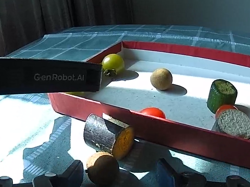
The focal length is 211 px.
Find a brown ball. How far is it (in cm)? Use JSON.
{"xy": [103, 168], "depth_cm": 15.1}
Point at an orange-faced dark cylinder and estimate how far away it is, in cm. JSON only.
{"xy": [109, 135], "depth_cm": 16.8}
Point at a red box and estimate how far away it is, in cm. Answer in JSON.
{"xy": [205, 51], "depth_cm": 30.0}
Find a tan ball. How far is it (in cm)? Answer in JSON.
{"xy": [161, 79], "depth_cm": 25.7}
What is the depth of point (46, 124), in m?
0.24
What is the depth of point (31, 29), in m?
0.91
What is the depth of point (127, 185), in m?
0.16
